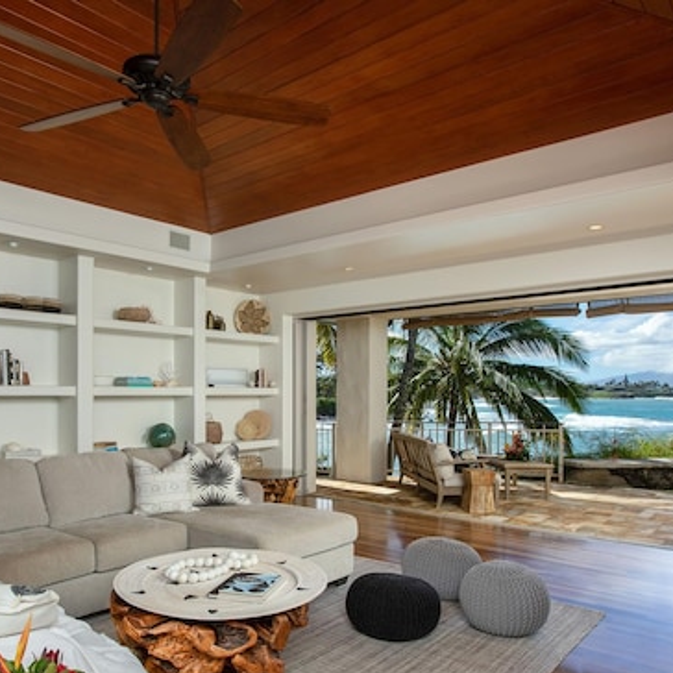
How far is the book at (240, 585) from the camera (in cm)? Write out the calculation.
Endpoints: (208, 594), (280, 575)
True span ≈ 33.8 cm
Span in the image = √((280 - 208)² + (594 - 575)²) = 74 px
Focal length ≈ 600 px
Depth = focal length · true span / span in the image = 600 · 33.8 / 74 = 274.1 cm
